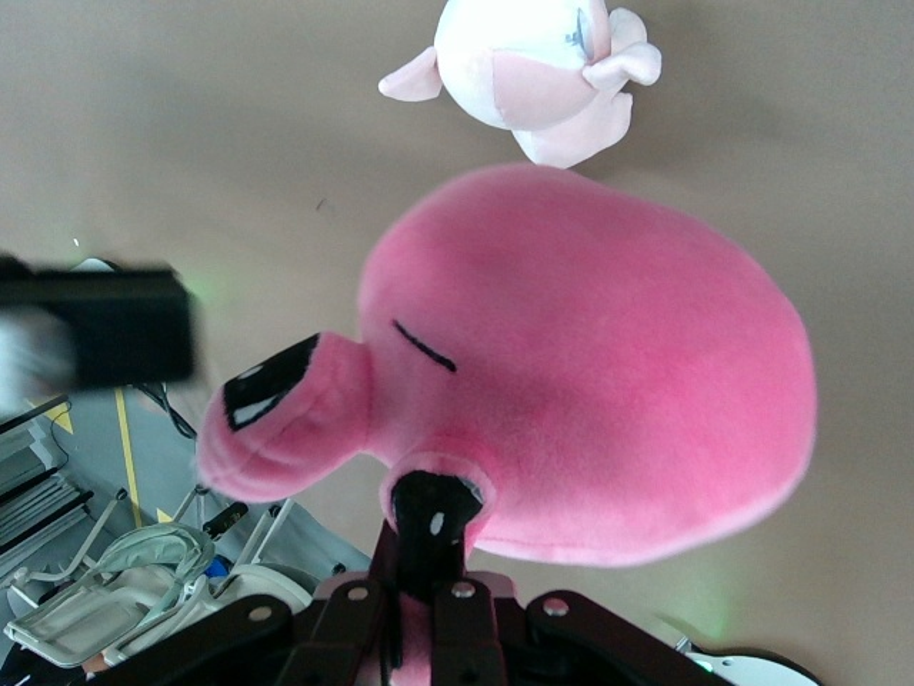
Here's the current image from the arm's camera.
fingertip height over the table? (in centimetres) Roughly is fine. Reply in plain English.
The drop is 38 centimetres.
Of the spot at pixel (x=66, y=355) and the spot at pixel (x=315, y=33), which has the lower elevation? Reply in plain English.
It's the spot at pixel (x=315, y=33).
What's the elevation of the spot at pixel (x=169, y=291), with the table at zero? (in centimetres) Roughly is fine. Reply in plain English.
Its height is 38 centimetres.
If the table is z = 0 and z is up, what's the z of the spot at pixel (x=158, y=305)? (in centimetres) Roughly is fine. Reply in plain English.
It's 38 centimetres up.
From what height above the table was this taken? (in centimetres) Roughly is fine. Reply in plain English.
It's 48 centimetres up.
